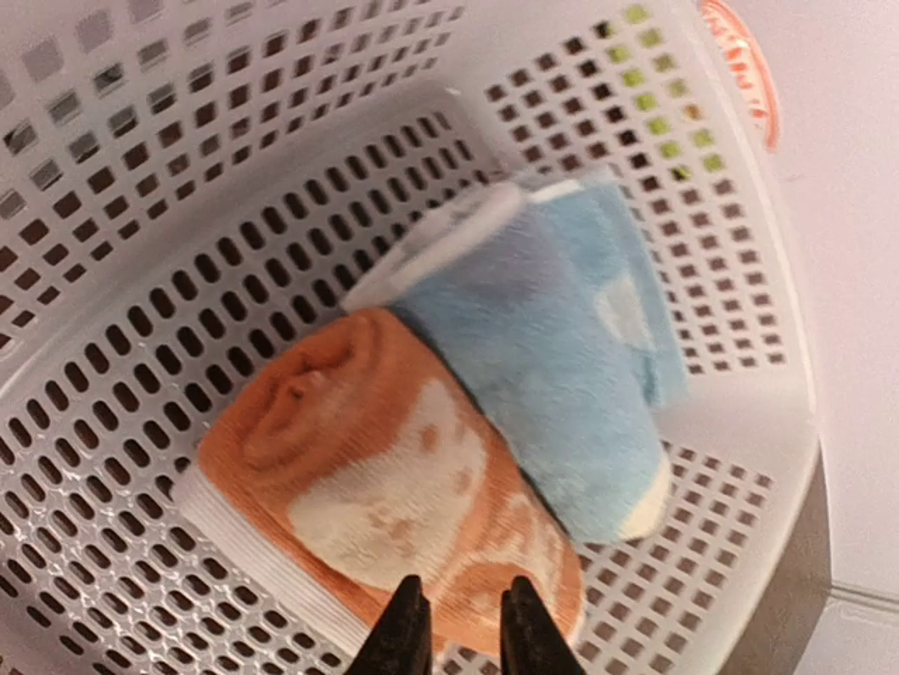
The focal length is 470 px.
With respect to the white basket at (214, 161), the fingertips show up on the right side of the frame.
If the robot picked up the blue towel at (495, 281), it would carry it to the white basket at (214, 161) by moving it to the left in the frame.
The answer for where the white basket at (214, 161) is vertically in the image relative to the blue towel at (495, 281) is up.
